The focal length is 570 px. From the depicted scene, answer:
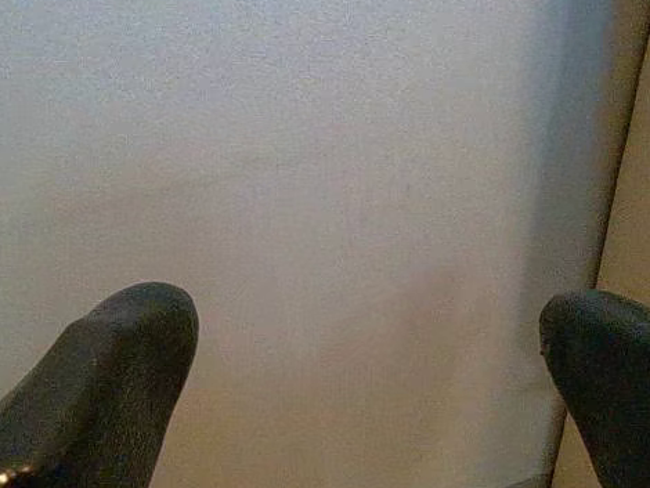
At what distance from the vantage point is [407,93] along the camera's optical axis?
44.9 centimetres

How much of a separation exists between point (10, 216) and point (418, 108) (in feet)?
1.045

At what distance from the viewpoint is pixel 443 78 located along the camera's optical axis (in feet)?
1.485

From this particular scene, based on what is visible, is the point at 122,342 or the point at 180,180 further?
the point at 180,180

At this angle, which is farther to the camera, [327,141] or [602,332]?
[327,141]

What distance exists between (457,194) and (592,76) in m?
0.154

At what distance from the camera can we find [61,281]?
0.432 meters

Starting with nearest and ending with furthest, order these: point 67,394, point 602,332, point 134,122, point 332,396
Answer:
1. point 67,394
2. point 602,332
3. point 134,122
4. point 332,396

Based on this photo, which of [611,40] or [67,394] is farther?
[611,40]

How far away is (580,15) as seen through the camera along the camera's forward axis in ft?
1.509

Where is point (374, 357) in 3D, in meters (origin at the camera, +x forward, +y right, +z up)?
(0.582, 0.051, -0.118)

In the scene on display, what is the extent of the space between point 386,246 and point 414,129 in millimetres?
111

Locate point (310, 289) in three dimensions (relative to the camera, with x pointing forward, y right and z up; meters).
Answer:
(0.513, -0.013, -0.042)

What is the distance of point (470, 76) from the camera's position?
0.459 metres

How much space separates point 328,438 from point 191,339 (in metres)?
0.563

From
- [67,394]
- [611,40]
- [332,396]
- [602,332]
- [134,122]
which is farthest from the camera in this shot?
[332,396]

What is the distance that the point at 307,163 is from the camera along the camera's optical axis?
45.2 centimetres

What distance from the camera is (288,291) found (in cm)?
50.5

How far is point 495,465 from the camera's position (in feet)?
2.544

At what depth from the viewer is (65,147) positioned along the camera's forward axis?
0.387 m

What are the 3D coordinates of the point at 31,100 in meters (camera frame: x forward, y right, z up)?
(0.367, -0.192, 0.094)

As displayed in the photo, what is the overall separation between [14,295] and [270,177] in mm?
216
